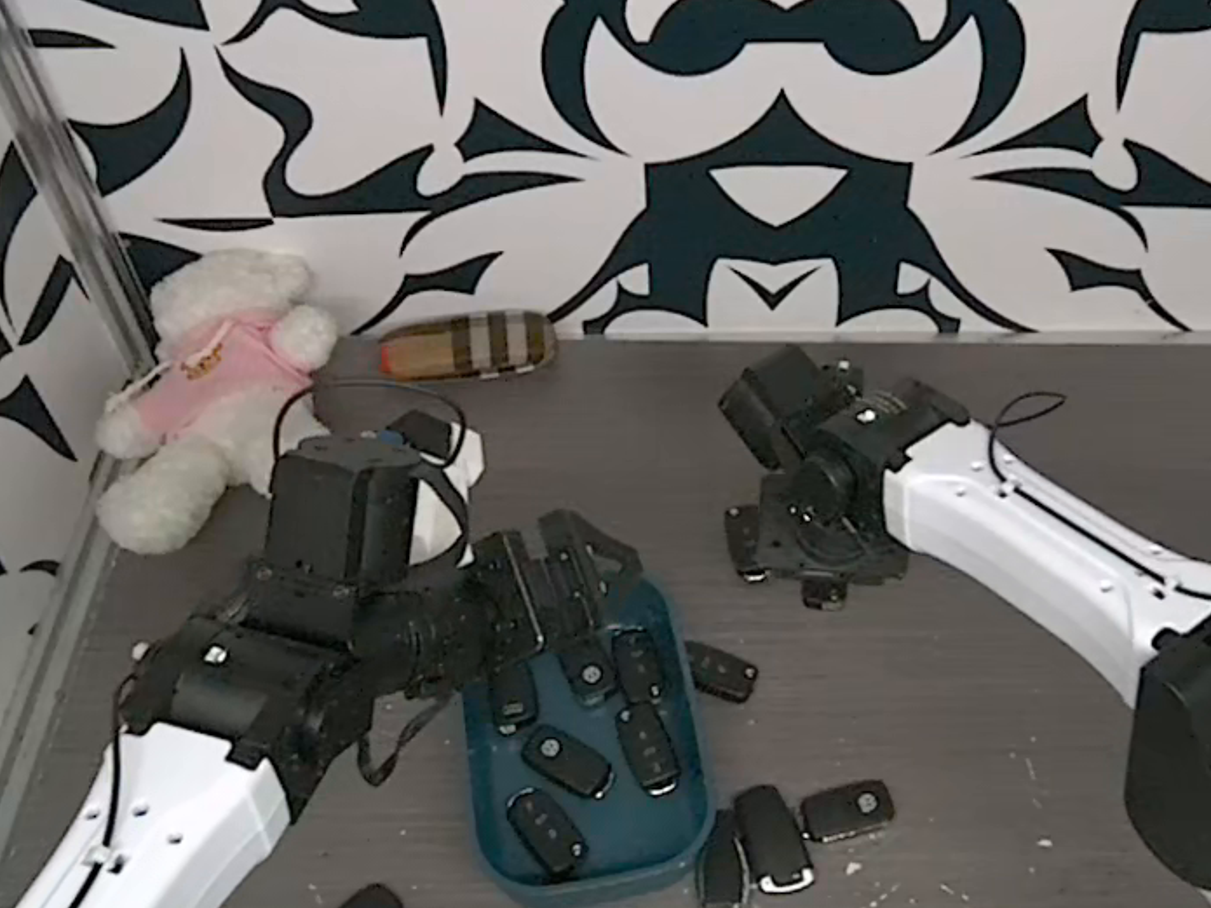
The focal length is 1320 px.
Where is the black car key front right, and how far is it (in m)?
(861, 809), 0.924 m
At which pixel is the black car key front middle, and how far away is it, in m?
(781, 860), 0.902 m
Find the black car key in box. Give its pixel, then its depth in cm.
(642, 685), 98.0 cm
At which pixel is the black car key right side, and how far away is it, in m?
(647, 727), 0.960 m
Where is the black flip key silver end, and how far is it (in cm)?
(722, 884), 89.5 cm
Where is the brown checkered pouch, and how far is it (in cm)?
(455, 347), 116.6 cm
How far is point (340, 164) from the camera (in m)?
1.117
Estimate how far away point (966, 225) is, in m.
1.173
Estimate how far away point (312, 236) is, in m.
1.163
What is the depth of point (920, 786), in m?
0.945
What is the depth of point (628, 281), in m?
1.211
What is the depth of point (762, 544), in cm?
88.9
